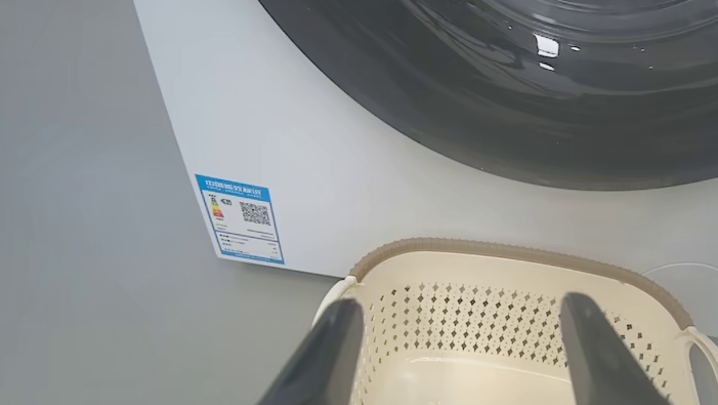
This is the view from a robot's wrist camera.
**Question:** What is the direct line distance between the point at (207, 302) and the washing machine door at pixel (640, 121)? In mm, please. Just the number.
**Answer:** 445

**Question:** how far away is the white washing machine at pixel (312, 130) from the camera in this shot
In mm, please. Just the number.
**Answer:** 416

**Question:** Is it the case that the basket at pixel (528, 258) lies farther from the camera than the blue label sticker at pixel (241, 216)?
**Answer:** No.

